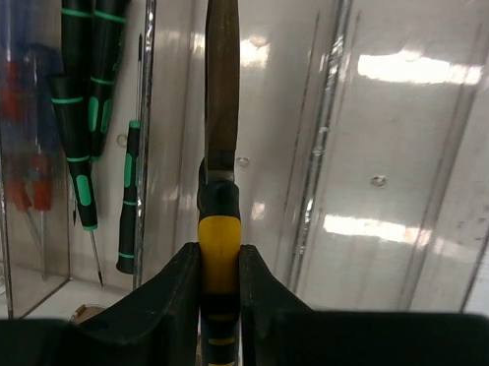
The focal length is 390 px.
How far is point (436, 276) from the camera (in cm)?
22.8
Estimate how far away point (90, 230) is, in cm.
26.5
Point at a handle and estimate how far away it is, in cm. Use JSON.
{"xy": [130, 192], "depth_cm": 23.7}
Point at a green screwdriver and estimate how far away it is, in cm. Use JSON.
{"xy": [110, 5], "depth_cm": 20.4}
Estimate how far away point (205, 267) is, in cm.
12.8
